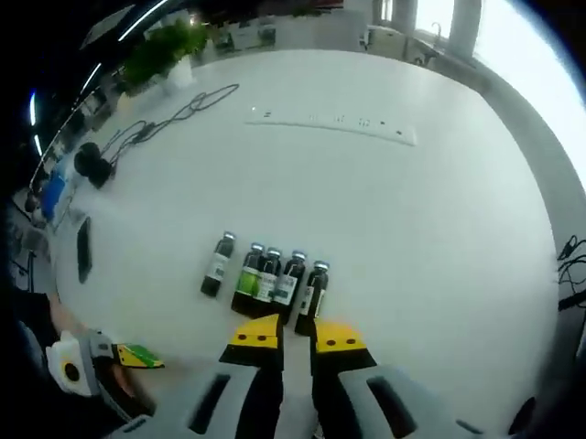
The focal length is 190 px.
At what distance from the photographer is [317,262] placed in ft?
0.560

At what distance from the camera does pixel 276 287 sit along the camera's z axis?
16.3cm

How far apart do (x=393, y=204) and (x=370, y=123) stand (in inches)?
6.21

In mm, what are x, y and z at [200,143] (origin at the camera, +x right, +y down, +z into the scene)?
(-186, -147, 288)

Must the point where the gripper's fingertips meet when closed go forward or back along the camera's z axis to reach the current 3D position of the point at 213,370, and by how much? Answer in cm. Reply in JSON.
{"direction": "back", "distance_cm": 8.1}

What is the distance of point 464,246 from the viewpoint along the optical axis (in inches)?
6.83

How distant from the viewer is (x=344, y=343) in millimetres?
79

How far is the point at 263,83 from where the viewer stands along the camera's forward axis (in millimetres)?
382

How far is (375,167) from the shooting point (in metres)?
0.230

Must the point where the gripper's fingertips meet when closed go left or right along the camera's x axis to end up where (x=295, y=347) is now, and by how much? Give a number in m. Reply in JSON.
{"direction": "left", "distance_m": 0.019}

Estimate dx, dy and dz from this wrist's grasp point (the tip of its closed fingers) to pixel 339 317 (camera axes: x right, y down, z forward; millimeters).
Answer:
(21, 28, 31)

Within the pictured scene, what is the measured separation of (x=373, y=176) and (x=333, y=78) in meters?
0.335

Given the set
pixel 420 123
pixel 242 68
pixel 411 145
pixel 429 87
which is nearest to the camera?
pixel 411 145

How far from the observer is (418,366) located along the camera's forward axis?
0.413 feet

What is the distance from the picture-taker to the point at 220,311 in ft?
0.548

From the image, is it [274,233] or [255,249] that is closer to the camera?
[255,249]

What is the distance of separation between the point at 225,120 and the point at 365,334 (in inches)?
15.80

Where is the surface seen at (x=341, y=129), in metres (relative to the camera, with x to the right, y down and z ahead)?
(0.057, -0.148, 0.269)

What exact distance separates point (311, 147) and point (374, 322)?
22.7cm

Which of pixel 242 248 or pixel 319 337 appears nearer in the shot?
pixel 319 337

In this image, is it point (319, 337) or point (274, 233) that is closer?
point (319, 337)

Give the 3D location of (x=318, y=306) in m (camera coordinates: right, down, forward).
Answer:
(0.012, 0.069, 0.153)

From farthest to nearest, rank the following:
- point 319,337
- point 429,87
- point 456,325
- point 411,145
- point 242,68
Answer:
point 242,68 > point 429,87 > point 411,145 > point 456,325 > point 319,337

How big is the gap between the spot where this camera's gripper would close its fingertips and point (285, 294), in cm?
4.0

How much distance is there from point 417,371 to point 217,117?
1.659 feet

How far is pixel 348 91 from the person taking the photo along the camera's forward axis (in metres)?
0.333

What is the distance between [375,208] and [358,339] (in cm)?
15.5
